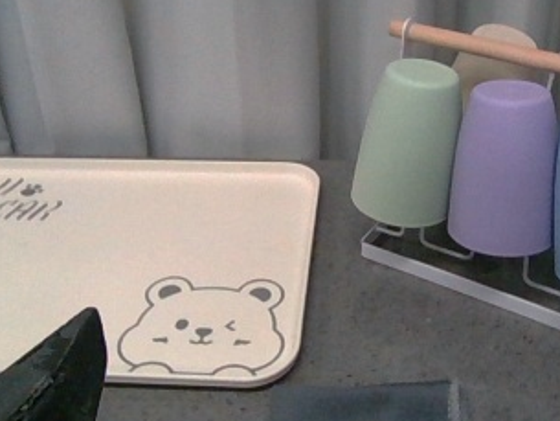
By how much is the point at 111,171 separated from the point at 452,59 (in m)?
0.356

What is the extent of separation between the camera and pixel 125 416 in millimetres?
482

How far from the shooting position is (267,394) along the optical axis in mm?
487

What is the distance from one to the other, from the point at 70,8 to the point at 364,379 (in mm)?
419

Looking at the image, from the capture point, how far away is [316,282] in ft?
1.900

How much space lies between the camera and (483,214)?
1.610 feet

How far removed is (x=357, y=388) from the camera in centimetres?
46.9

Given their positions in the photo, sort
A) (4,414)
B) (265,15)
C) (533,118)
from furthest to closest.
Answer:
(265,15) → (533,118) → (4,414)

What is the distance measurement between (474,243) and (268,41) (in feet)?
0.932

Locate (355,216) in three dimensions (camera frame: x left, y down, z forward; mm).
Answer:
(-68, 4, 658)

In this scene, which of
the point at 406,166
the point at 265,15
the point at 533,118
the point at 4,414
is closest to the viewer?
the point at 4,414

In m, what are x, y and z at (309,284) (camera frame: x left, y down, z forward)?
(-0.024, 0.057, 0.580)

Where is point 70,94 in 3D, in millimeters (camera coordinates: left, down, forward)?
(203, -114, 722)

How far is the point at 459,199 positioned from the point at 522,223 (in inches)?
1.80

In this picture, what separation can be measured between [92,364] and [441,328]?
45.8cm

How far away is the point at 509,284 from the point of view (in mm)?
545

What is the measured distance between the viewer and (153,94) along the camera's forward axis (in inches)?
28.78

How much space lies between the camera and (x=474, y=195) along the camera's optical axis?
0.490 metres

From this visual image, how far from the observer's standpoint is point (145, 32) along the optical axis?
69.2 cm

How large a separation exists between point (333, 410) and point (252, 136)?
1.105 ft

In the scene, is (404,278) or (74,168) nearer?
(404,278)

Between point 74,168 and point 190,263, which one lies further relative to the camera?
point 74,168
